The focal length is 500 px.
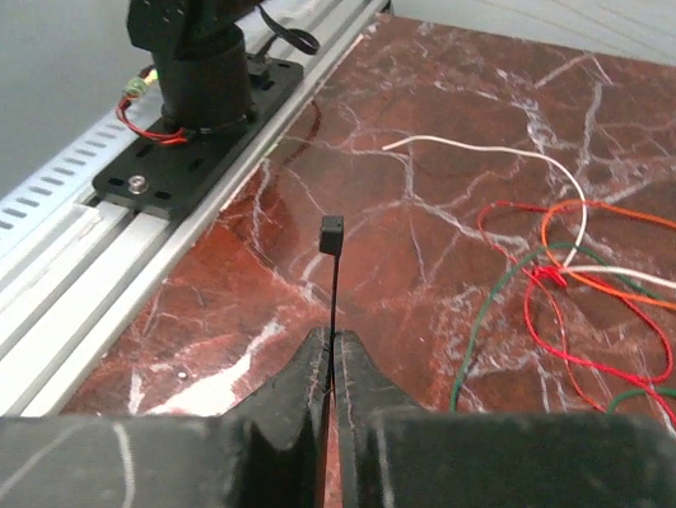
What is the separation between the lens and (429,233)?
30.9cm

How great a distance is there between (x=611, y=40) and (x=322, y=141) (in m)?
0.348

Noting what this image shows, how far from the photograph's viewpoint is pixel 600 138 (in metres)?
0.382

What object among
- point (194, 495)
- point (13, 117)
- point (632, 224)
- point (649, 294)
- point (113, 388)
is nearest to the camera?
point (194, 495)

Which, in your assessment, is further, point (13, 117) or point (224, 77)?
point (13, 117)

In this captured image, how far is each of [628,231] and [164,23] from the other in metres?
0.307

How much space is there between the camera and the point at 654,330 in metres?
0.262

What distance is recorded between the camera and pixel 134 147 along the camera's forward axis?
1.127 ft

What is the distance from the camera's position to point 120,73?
428 millimetres

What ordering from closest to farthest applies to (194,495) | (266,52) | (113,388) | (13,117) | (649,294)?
(194,495) < (113,388) < (649,294) < (13,117) < (266,52)

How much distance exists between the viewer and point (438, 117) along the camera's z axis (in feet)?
1.306

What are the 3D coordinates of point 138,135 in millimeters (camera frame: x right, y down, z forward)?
(-137, -81, 343)

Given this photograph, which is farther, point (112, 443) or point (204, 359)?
point (204, 359)

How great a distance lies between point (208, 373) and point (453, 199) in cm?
19.1

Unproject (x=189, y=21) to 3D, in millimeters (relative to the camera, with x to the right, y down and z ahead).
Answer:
(-84, -131, 287)

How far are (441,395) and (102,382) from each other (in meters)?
0.162

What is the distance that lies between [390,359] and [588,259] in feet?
0.465

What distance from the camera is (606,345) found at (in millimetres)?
255

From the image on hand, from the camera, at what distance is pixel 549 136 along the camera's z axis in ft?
1.254

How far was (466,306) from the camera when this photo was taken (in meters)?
0.271

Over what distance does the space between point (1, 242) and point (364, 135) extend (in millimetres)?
249

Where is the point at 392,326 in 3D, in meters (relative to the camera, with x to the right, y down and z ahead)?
(0.029, 0.038, 0.261)
